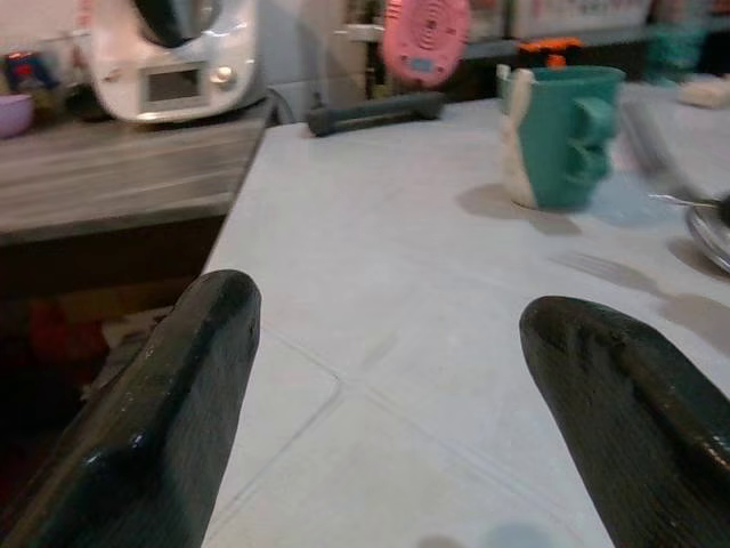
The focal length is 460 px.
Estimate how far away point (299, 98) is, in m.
1.101
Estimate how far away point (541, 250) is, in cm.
30.6
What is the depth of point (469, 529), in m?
0.151
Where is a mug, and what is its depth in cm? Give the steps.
Pixel: (559, 130)
Endpoints: (503, 137), (611, 138)
Size in pixels = √((611 - 503)² + (138 - 137)²) = 108 px
Physical size ≈ 7.7 cm
Depth = focal length × physical size / size in pixels = 460 × 7.7 / 108 = 32.8 cm
